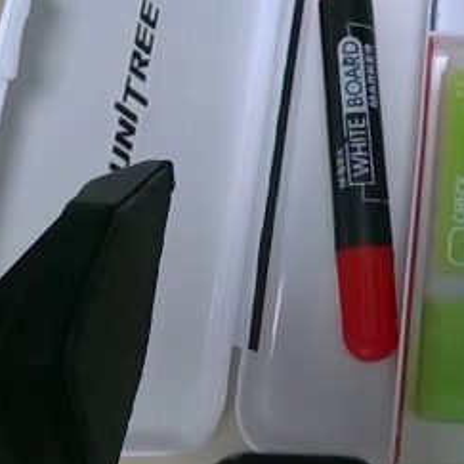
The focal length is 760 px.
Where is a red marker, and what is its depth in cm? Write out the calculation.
Position in the image: (348, 33)
Edges: (334, 171), (385, 167)
Span in pixels = sqrt((385 - 334)**2 + (171 - 167)**2) = 51 px
True span ~ 1.6 cm
Depth = focal length * true span / span in pixels = 760 * 1.6 / 51 = 23.8 cm
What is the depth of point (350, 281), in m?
0.226
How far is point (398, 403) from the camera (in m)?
0.217
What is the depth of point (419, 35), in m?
0.255
